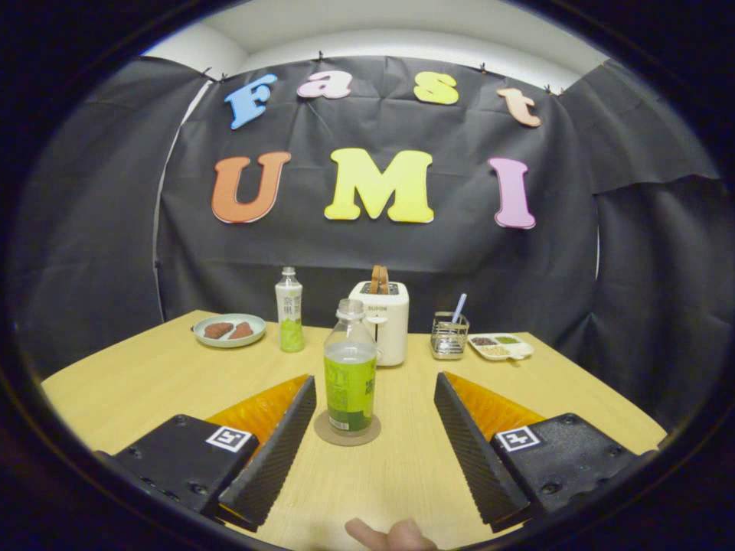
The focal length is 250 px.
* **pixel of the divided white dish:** (501, 346)
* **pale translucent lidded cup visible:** no
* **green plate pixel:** (230, 330)
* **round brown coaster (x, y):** (348, 439)
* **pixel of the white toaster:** (383, 321)
